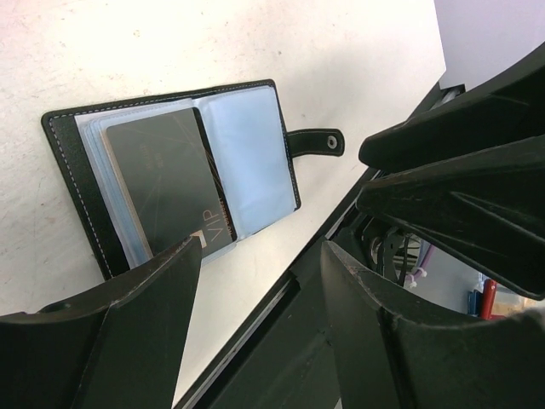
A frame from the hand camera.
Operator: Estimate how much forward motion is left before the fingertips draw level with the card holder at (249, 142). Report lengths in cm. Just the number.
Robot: 10.0
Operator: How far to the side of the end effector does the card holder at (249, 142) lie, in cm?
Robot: left 1.1
